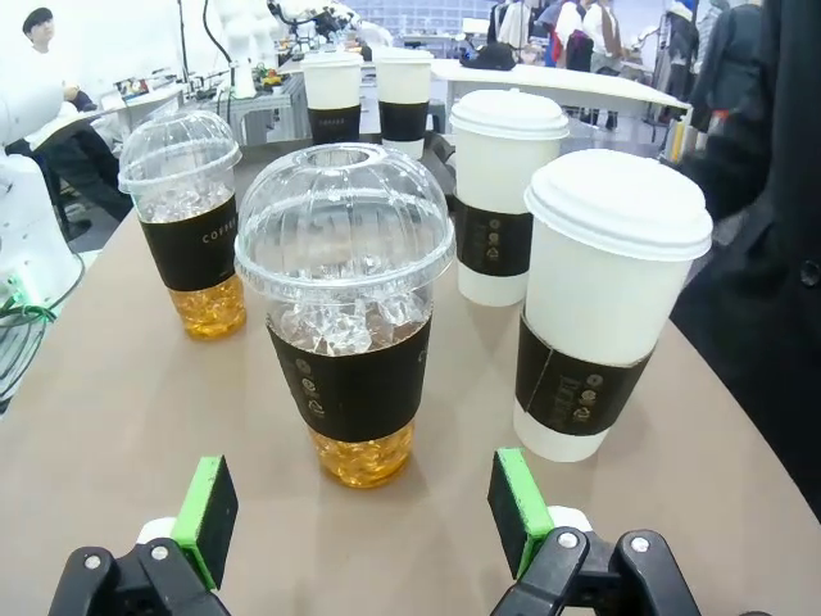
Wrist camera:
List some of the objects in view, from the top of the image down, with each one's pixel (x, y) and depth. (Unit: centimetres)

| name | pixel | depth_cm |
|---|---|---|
| white paper cup | [332, 80] | 56.4 |
| white paper cup | [502, 137] | 29.4 |
| clear plastic cup | [177, 168] | 27.1 |
| white paper cup | [617, 238] | 16.6 |
| clear plastic cup | [347, 245] | 15.8 |

